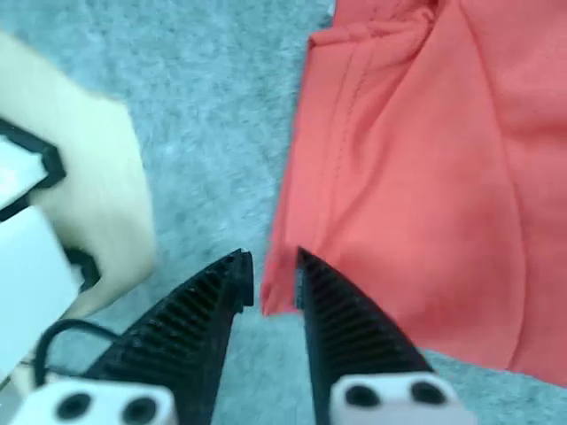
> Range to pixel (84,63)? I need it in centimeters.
Roughly 13.8cm from the viewpoint.
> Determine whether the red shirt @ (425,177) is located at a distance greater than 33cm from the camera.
no
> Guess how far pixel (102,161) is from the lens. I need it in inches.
Approximately 6.1in.
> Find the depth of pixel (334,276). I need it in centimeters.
It's about 11.9cm away.
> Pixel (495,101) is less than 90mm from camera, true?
no
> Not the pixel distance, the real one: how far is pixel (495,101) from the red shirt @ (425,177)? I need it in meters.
Straight line: 0.033m.
